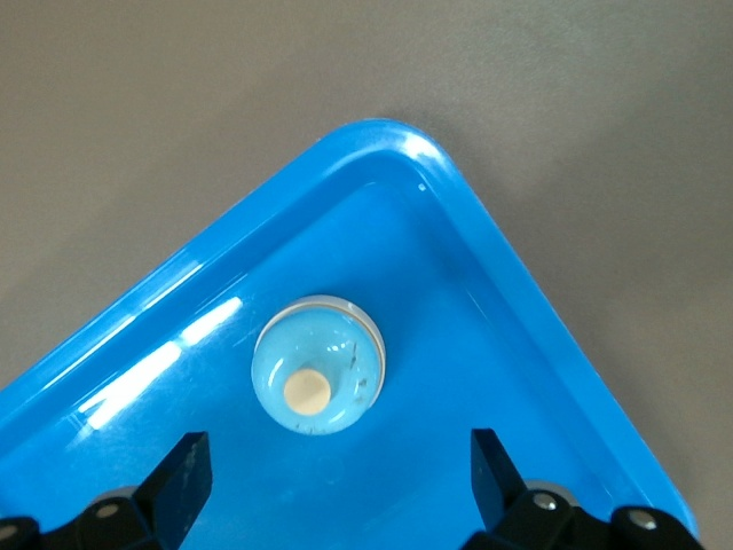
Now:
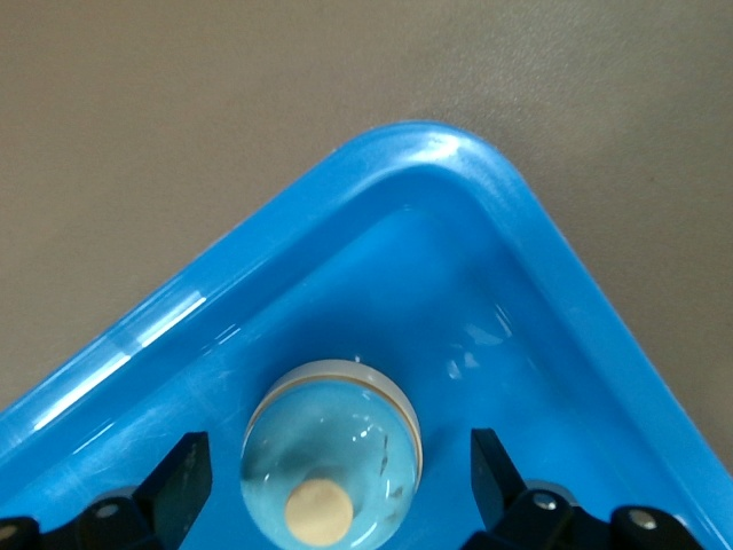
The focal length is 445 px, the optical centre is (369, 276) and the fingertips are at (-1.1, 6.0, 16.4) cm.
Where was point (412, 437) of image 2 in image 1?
[376, 348]
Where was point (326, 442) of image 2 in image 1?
[314, 347]
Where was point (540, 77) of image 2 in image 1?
[475, 83]
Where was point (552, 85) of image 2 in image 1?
[485, 90]
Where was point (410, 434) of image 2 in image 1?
[375, 346]
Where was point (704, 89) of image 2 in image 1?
[597, 95]
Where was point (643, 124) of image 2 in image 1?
[552, 120]
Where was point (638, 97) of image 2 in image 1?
[548, 100]
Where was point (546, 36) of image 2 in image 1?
[481, 52]
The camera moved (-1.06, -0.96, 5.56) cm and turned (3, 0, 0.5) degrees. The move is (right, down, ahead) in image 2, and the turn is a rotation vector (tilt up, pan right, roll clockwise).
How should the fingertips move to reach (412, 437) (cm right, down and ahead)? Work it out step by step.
Same point in image 1: (376, 348)
Lens distortion: small
Corrected for the turn = (376, 348) rotated by (-3, 0, -0.5) degrees = (377, 372)
Shift in y = 372 - 437 = -65 px
Pixels from centre = 372 - 276 = 96 px
Depth = (focal length * move down - pixels from centre * move ahead) / shift = (445 * (-0.96) - 96 * 5.56) / (-65) = (-427.2 - 533.76) / (-65) = -960.96 / (-65) = 14.8 cm
Right of the camera = (x - centre x) * depth / focal length = (412 - 369) * 14.8 / 445 = 1.4 cm
Down from the camera = (y - centre y) * depth / focal length = (437 - 276) * 14.8 / 445 = 5.4 cm
Offset = (right, down, depth) - fingertips = (1.4, 5.4, 14.8) - (-1.1, 6.0, 16.4) = (2.5, -0.6, -1.6) cm
If I closed now, would that point be between the fingertips? maybe
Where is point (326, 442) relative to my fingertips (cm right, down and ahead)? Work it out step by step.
Same point in image 1: (314, 347)
Lens distortion: small
Corrected for the turn = (314, 347) rotated by (-3, 0, -0.5) degrees = (314, 372)
Shift in y = 372 - 442 = -70 px
Pixels from centre = 372 - 276 = 96 px
Depth = (focal length * move down - pixels from centre * move ahead) / shift = (445 * (-0.96) - 96 * 5.56) / (-70) = (-427.2 - 533.76) / (-70) = -960.96 / (-70) = 13.7 cm
Right of the camera = (x - centre x) * depth / focal length = (326 - 369) * 13.7 / 445 = -1.3 cm
Down from the camera = (y - centre y) * depth / focal length = (442 - 276) * 13.7 / 445 = 5.1 cm
Offset = (right, down, depth) - fingertips = (-1.3, 5.1, 13.7) - (-1.1, 6.0, 16.4) = (-0.2, -0.9, -2.7) cm
If I closed now, would that point be between the fingertips? maybe
